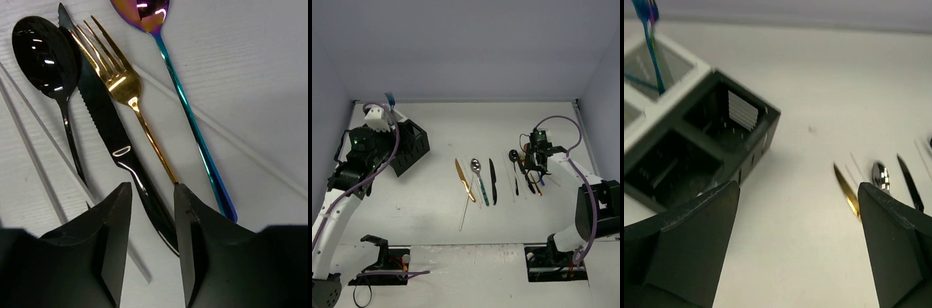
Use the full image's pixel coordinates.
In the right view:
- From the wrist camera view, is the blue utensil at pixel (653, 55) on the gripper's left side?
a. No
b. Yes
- b
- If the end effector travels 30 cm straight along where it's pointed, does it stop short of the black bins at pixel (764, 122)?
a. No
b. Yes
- a
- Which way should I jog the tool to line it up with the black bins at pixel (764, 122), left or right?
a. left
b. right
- a
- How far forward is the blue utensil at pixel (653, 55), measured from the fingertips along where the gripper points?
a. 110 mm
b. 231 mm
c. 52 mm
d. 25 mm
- b
